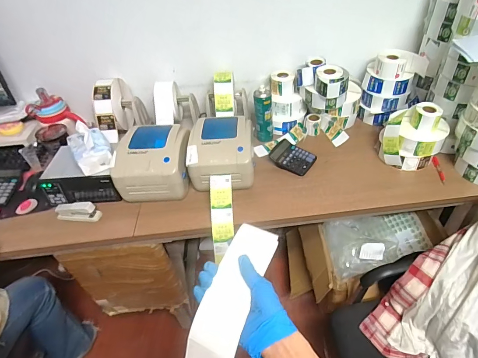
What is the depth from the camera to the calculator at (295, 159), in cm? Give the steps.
Edge pixels: (272, 148), (310, 168)
Real size across the view: about 15.4 cm
Size in pixels = sqrt((310 - 272)^2 + (168 - 148)^2) = 43 px
Focal length: about 320 px
Distance from the camera = focal length * real size / size in pixels = 320 * 15.4 / 43 = 114.6 cm
